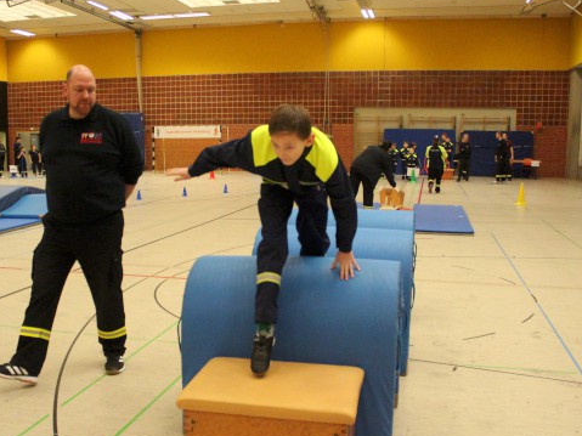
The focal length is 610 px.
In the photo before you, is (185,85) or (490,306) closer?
(490,306)

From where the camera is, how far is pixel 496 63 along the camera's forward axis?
23.8 m

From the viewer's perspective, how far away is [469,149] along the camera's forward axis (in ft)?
71.0

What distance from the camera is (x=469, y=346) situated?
441 centimetres

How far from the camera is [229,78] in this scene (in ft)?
84.9

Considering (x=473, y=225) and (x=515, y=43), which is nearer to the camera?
(x=473, y=225)

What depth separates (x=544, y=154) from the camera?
24.1 m

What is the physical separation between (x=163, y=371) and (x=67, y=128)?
5.35 ft

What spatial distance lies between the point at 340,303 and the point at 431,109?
22813 mm

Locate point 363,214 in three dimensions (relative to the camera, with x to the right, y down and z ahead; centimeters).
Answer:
(59, -3, 498)

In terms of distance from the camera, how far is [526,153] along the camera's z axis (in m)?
23.5

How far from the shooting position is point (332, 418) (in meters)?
2.30

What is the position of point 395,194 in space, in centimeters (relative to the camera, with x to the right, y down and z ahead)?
(194, -43, 1139)

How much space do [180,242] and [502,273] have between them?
4416mm

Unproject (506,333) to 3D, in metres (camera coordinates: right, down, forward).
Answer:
(1.65, 0.89, 4.73)

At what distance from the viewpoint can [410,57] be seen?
79.7ft

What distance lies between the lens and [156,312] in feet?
17.1

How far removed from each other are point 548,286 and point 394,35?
64.7 feet

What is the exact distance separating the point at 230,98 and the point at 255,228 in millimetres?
16795

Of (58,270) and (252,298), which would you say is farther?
(58,270)

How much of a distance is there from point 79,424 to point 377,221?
2.71 metres

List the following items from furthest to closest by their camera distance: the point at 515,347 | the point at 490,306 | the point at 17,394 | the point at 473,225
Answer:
the point at 473,225 > the point at 490,306 > the point at 515,347 > the point at 17,394

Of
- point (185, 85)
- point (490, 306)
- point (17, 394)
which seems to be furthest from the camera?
point (185, 85)
